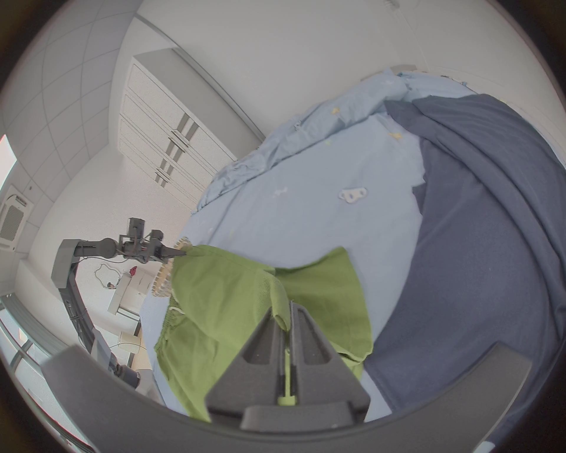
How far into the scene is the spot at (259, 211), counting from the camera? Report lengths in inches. 17.4 in
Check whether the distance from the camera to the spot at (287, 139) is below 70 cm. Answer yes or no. Yes
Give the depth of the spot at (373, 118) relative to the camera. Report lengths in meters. 0.359 m
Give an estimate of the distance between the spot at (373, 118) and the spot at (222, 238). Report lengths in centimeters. 62.6 cm
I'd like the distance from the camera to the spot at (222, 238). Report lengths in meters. 0.504 m
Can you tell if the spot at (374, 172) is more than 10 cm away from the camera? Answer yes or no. Yes
